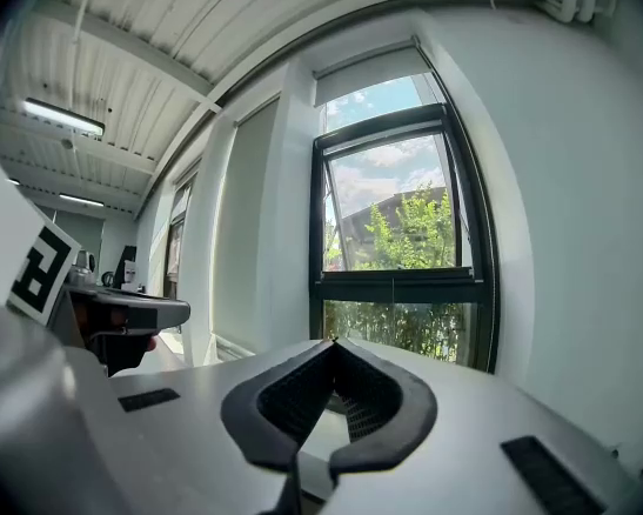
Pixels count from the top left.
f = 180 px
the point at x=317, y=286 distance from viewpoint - 0.84 m
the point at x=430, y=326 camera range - 0.67 m
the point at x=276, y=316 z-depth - 0.65 m
